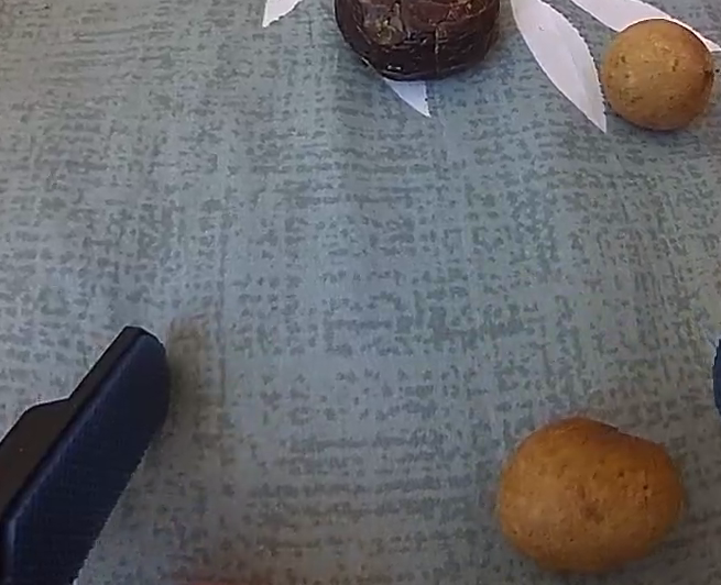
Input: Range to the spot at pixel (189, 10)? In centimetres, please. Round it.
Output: I'd say 16 centimetres.
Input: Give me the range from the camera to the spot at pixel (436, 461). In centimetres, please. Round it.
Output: I'd estimate 12 centimetres.
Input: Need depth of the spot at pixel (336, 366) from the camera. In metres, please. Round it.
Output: Depth: 0.12 metres.
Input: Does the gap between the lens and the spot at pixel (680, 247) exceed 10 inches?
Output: No
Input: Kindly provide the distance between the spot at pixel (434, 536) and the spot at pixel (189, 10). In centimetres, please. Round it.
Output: Looks like 14 centimetres.
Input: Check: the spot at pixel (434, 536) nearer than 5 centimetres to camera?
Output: No
